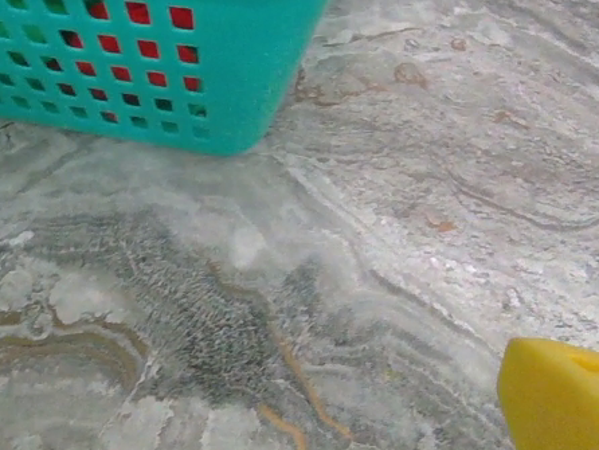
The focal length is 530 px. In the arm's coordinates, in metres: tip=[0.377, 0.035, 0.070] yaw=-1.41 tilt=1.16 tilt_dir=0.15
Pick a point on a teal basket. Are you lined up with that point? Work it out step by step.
Teal basket: at (66, 8)
Spot straight below the gripper: (234, 445)
Offset right in the image ≈ -0.043 m
Offset up in the image ≈ 0.080 m
Image right, in the arm's axes = (cos(yaw), sin(yaw)) = (cos(-1.41), sin(-1.41)) = (0.160, -0.987)
Image up, in the arm's axes = (-sin(yaw), cos(yaw)) = (0.987, 0.160)
Move = offset right × image right + offset up × image up = -0.043 × (0.160, -0.987) + 0.080 × (0.987, 0.160) = (0.072, 0.055) m
New position = tip + move = (0.377, 0.035) + (0.072, 0.055) = (0.449, 0.090) m
Length of the move = √(0.072² + 0.055²) = 0.091 m
Lined up (within 0.02 m)? 0.091 ≥ 0.02, so no
